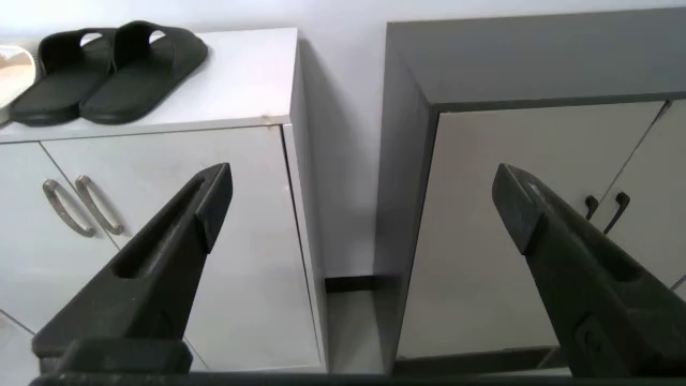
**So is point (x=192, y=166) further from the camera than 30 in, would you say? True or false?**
false

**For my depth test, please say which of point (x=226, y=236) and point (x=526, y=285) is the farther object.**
That's point (x=526, y=285).

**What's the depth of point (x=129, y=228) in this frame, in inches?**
Roughly 18.4 in from the viewpoint.

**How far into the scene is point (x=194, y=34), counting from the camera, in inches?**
The camera is 21.6 in from point (x=194, y=34).

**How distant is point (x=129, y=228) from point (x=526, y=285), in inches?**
Roughly 26.3 in.

